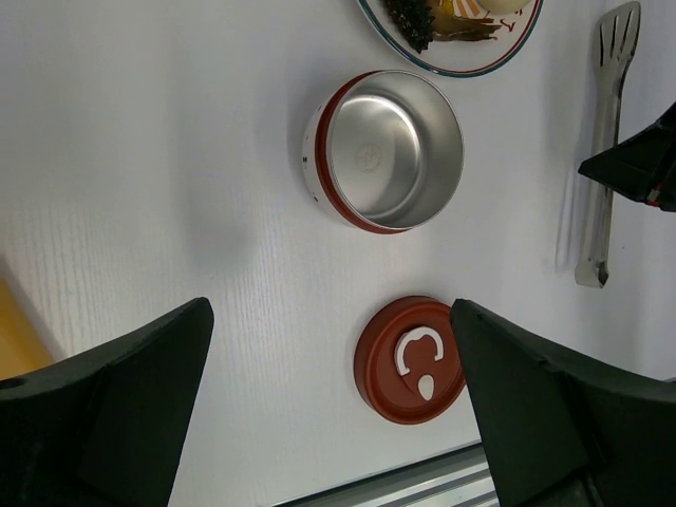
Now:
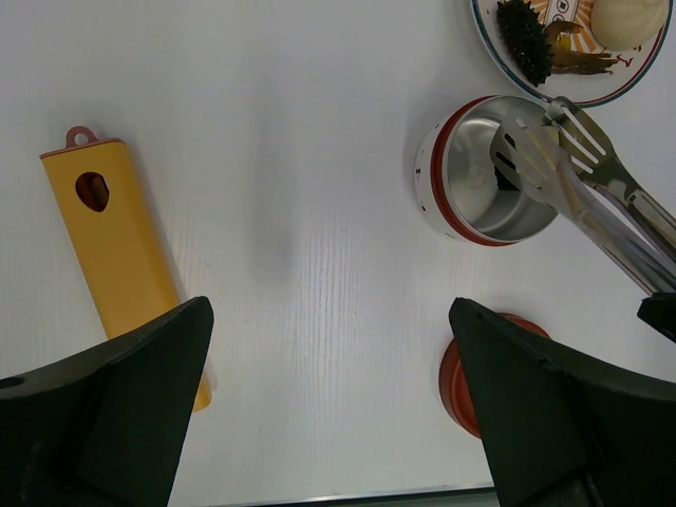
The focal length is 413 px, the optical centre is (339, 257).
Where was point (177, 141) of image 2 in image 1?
[0, 147]
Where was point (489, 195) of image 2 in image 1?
[385, 177]
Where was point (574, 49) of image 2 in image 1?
[457, 13]
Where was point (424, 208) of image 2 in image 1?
[316, 199]
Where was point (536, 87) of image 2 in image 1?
[419, 54]
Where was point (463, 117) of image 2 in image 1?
[344, 97]
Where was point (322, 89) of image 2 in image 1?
[182, 71]
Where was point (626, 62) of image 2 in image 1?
[509, 27]
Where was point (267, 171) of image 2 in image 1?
[128, 174]
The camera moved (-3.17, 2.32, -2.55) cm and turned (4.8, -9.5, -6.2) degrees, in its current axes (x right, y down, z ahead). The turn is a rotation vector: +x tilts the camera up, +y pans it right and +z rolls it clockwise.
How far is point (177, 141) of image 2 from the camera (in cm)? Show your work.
In image 1: (0, 147)
Lens distortion: small
Corrected for the turn = (0, 147) rotated by (-4.8, 9.5, 6.2) degrees = (117, 165)
Shift in x = 117 - 177 = -60 px
Pixels from centre = 117 - 339 = -222 px
Depth = (focal length × move right - pixels from centre × move ahead) / shift = (413 × (-3.17) - (-222) × (-2.55)) / (-60) = (-1309.21 - 566.1) / (-60) = -1875.31 / (-60) = 31.3 cm
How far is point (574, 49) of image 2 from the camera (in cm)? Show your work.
In image 1: (457, 13)
Lens distortion: small
Corrected for the turn = (457, 13) rotated by (-4.8, 9.5, 6.2) degrees = (553, 61)
Shift in x = 553 - 574 = -21 px
Pixels from centre = 553 - 339 = 214 px
Depth = (focal length × move right - pixels from centre × move ahead) / shift = (413 × (-3.17) - 214 × (-2.55)) / (-21) = (-1309.21 - (-545.7)) / (-21) = -763.51 / (-21) = 36.4 cm
